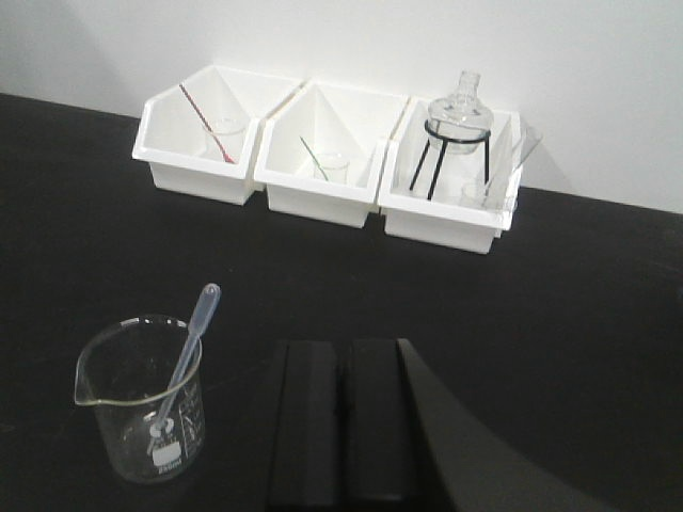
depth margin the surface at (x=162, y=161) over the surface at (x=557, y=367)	0.161 m.
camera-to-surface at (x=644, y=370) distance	0.500 m.
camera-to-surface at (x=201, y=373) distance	0.452 m.
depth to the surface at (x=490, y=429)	0.429 m.
